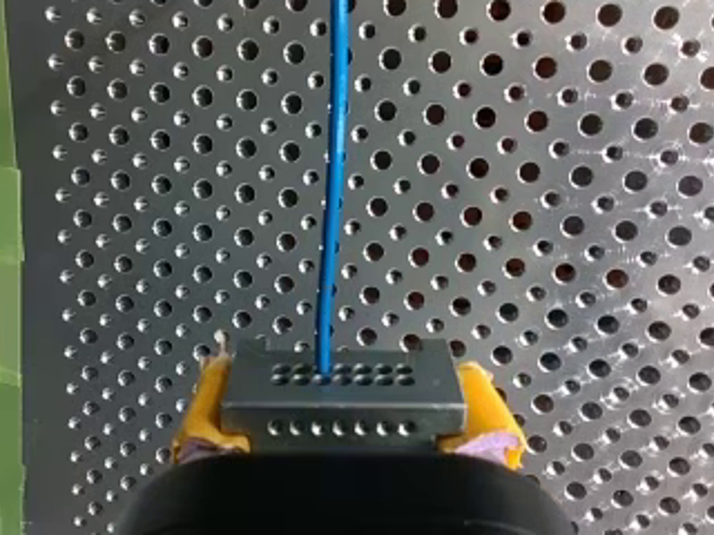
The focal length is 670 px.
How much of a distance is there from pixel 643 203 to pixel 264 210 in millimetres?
157

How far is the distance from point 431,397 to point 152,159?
0.229m

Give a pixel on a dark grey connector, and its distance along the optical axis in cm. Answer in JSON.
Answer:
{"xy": [342, 393], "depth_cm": 11.2}

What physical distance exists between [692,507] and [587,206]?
14.4 cm

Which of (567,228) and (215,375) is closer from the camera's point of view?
(215,375)

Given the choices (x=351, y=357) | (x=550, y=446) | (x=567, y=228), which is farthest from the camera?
(x=550, y=446)

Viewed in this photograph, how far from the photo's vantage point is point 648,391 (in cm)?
29.0

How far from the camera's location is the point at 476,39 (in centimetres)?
26.9

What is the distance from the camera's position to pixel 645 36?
0.257 metres

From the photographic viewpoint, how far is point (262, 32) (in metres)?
0.280

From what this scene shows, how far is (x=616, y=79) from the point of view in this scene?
0.263m

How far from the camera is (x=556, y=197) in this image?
28.0cm

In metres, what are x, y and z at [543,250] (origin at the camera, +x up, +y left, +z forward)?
(0.007, -0.079, 0.287)

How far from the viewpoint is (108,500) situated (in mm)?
356

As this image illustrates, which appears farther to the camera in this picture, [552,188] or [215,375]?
[552,188]

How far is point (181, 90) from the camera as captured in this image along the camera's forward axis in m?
0.292

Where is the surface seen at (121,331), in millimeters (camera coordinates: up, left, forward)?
(-31, 116, 328)

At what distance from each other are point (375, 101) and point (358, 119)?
0.034ft

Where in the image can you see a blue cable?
(335, 168)
